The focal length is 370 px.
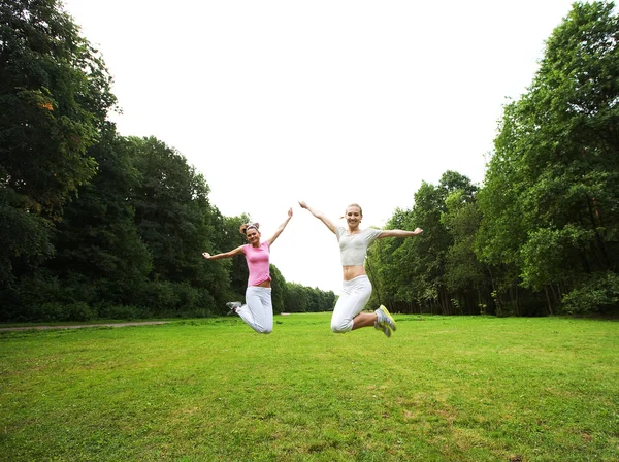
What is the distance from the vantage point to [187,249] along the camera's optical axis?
43469 mm

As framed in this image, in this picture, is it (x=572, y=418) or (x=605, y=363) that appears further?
(x=605, y=363)

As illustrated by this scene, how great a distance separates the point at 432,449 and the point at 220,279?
142 ft

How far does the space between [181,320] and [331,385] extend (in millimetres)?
27614

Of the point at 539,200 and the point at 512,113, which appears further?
the point at 512,113

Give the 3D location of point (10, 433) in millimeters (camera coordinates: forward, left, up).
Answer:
(6281, 5098, -3460)

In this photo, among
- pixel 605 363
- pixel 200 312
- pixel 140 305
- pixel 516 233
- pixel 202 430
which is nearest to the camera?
pixel 202 430

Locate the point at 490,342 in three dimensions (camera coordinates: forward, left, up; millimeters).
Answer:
(15211, -7484, -4627)

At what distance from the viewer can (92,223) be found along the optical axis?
30266 mm

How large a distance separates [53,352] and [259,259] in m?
11.7

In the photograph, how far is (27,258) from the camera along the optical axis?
74.1ft

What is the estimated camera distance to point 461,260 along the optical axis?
40.1 meters

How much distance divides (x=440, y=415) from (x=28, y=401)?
844cm

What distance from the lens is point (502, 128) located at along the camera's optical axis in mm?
29453

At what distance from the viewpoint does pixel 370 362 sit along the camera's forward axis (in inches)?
461

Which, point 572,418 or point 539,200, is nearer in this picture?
point 572,418

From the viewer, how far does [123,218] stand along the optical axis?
32156mm

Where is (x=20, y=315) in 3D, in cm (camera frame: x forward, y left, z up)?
(2202, 1731, -503)

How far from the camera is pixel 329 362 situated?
38.8ft

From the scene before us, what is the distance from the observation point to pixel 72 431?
631 cm

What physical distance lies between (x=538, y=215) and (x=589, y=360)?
16340 mm

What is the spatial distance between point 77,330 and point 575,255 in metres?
31.1

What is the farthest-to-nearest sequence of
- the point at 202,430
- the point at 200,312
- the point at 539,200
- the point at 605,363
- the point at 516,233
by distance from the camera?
the point at 200,312, the point at 516,233, the point at 539,200, the point at 605,363, the point at 202,430
